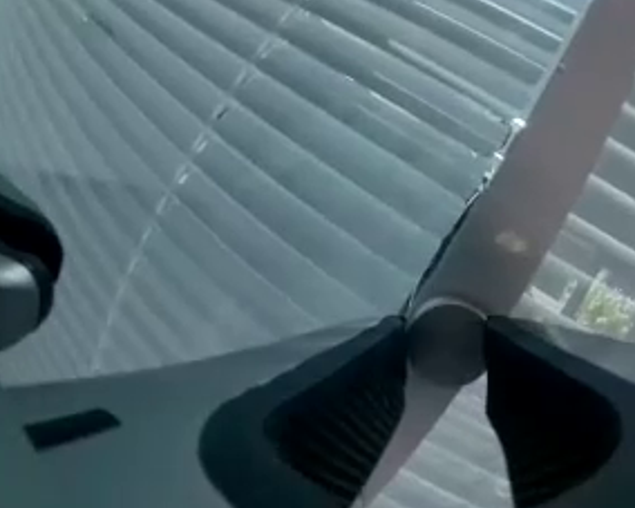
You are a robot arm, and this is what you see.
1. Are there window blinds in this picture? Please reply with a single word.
Yes
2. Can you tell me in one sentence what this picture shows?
A wide-angle, tilted view shows a gripper with dark ribbed fingertips in front of a window covered by pale slatted blinds, with a light-coloured bar running diagonally across them.
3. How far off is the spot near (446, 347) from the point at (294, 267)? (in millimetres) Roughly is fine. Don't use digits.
Eighty-nine millimetres
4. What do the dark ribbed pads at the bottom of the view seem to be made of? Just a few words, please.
Black rubber or soft plastic
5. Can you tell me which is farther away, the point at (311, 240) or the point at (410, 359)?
The point at (311, 240)
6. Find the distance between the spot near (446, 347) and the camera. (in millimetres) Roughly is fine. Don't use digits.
One hundred sixteen millimetres
